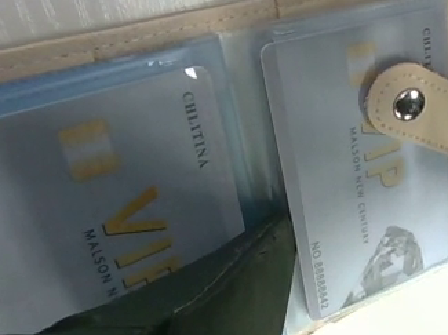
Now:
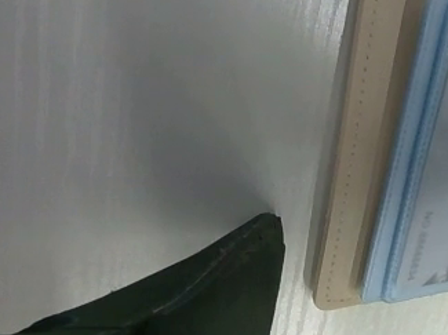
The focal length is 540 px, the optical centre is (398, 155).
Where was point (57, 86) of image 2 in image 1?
out of view
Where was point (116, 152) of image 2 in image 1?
out of view
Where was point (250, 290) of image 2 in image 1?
on the gripper
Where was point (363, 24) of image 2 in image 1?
out of view
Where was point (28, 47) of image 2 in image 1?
out of view
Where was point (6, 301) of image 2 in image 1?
out of view
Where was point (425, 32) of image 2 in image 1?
out of view
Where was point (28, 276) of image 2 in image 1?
out of view
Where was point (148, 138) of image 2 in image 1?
out of view
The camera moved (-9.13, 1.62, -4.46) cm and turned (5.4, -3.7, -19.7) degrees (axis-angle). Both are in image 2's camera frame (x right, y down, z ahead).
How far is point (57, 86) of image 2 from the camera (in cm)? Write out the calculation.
In image 1: out of view, so can't triangulate
Depth ≈ 11.2 cm
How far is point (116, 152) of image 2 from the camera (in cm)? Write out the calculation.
In image 1: out of view, so can't triangulate
Depth ≈ 12.3 cm
